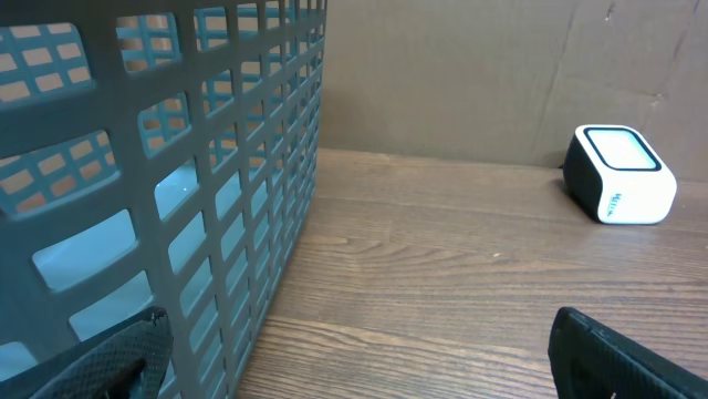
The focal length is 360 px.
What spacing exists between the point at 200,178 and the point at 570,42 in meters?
0.544

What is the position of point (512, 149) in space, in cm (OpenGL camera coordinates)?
(25.2, 8.3, -57.6)

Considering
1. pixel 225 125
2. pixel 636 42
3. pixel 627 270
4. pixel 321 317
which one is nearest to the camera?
pixel 225 125

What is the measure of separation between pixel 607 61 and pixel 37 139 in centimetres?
61.8

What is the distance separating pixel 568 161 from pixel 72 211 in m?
0.549

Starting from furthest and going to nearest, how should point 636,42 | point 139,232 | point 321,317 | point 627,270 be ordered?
point 636,42 > point 627,270 > point 321,317 > point 139,232

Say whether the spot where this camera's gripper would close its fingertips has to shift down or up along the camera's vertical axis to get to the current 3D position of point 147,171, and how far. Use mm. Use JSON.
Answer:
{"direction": "up", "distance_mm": 42}

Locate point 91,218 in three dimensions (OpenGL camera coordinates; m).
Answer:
(-0.064, -0.004, -0.086)

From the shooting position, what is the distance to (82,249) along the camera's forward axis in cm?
33.1

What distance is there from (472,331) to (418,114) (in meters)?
0.373

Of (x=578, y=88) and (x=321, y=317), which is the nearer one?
(x=321, y=317)

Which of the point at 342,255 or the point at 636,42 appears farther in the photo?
the point at 636,42

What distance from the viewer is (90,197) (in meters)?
0.085

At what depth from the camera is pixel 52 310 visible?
0.263ft

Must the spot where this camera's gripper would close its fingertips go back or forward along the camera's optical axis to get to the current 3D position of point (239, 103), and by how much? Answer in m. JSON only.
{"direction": "forward", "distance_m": 0.062}

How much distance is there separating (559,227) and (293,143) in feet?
1.111

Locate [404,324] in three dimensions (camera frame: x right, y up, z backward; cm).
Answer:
(4.1, -10.3, -30.1)

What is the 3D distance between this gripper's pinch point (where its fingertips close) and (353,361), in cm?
19.6

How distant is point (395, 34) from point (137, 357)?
0.535 metres

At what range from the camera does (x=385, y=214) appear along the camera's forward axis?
448 millimetres

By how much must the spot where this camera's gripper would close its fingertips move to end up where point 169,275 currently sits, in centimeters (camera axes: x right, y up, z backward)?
(-6.2, 0.9, -2.5)

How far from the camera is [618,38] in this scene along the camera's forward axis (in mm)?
477

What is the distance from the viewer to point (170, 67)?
0.105 m

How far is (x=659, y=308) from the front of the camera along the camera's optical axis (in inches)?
12.65

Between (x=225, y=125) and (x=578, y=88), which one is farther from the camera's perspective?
(x=578, y=88)

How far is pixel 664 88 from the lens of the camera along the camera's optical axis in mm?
498

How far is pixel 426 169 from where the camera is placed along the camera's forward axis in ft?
1.845
